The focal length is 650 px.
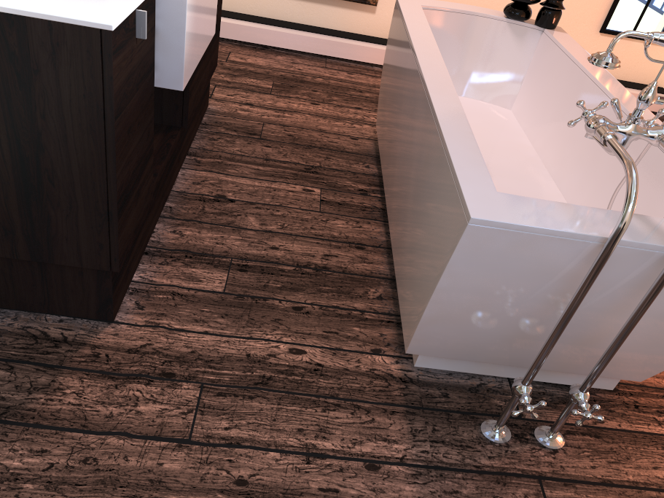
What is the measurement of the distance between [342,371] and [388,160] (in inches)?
41.8

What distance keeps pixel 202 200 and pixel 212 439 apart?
118 cm

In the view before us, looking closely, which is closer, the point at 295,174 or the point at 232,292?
the point at 232,292

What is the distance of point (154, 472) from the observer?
149 cm

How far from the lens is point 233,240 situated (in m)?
2.35

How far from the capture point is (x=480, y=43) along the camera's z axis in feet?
10.4

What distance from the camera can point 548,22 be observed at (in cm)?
304

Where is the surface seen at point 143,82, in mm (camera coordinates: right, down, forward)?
(-490, -434, 1711)

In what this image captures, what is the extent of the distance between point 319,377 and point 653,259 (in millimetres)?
918

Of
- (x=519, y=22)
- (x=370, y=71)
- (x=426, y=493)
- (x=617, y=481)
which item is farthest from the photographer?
(x=370, y=71)

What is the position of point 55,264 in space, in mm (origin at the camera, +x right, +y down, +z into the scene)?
(-748, 42, 1744)

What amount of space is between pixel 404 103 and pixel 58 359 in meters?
1.45

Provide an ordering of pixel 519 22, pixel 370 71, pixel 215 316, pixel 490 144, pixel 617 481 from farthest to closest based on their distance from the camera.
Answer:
pixel 370 71
pixel 519 22
pixel 490 144
pixel 215 316
pixel 617 481

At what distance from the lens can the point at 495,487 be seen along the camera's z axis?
1.63 metres

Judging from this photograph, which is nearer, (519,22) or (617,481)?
(617,481)

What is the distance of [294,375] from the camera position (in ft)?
6.00

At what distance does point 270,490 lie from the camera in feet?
4.94

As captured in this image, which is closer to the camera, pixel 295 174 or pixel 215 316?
pixel 215 316

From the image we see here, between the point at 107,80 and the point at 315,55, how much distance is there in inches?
124

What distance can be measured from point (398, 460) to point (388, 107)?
1.63 metres

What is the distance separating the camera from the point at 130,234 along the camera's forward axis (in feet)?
5.94

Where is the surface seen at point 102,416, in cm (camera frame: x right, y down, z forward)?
(-57, 42, 159)

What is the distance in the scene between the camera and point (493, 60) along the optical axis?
3.18 m
